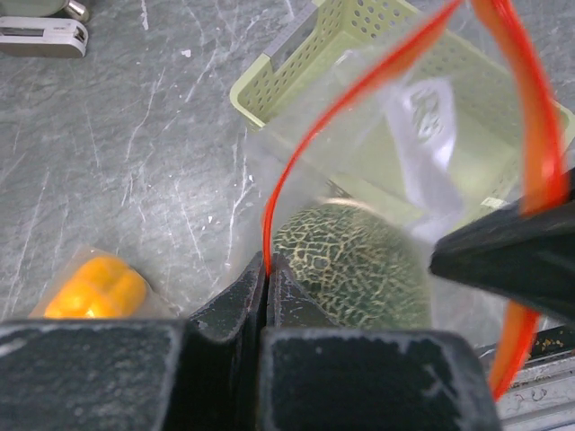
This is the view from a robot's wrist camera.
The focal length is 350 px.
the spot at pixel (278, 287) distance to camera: 0.105 m
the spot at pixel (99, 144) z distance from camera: 0.425 m
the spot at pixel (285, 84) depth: 0.420 m
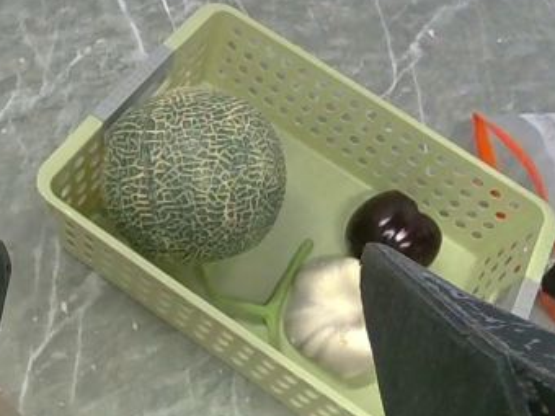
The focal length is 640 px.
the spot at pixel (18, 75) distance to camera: 0.485 m
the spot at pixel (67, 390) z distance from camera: 0.392 m
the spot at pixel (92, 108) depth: 0.491 m
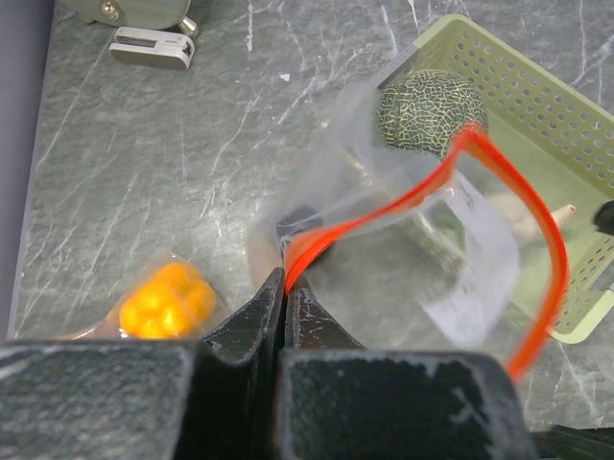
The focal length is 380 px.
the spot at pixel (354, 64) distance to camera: 0.485 m
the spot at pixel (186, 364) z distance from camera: 0.032 m
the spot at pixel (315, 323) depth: 0.094 m
